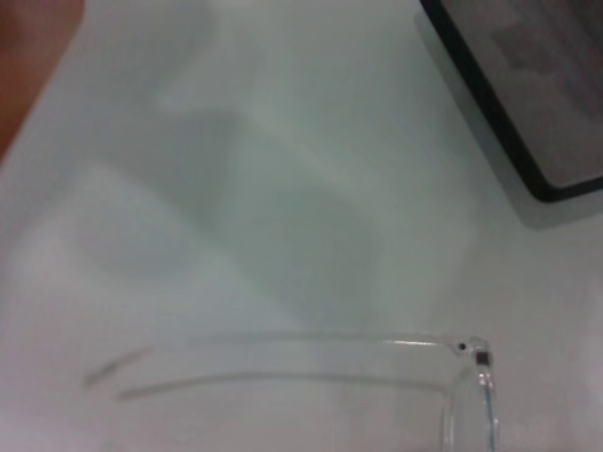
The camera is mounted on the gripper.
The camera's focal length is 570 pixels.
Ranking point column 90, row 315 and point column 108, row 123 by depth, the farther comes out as point column 108, row 123.
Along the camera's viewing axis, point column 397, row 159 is 31.8 cm out.
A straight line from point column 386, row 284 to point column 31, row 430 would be 17.0 cm long.
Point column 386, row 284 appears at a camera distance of 28.8 cm.
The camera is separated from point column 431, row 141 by 32.5 cm.
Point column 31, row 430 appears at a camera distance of 23.3 cm.
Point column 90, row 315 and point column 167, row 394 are 5.0 cm apart.
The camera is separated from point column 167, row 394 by 24.8 cm.
